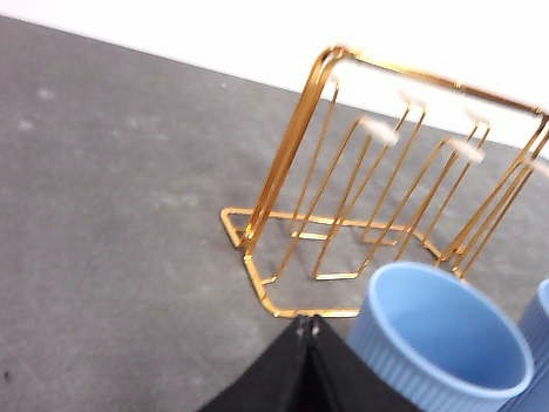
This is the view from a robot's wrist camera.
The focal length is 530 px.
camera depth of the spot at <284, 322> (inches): 14.4
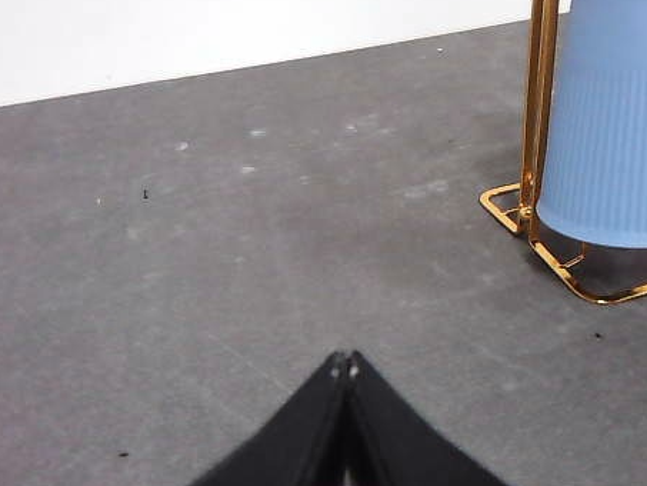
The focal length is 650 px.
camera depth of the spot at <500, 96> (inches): 22.2
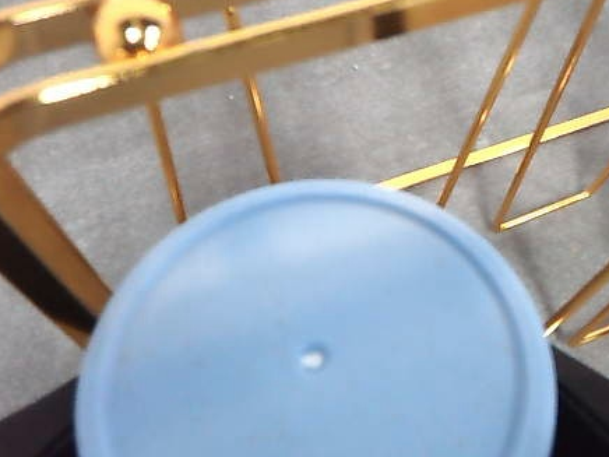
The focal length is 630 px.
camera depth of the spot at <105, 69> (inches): 2.9
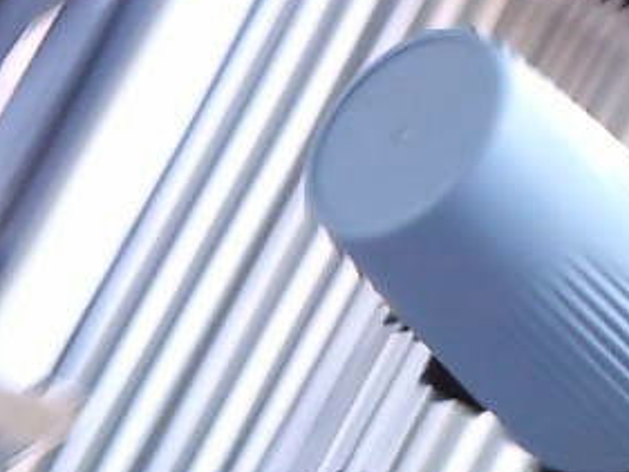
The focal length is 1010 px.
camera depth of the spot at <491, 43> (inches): 14.8
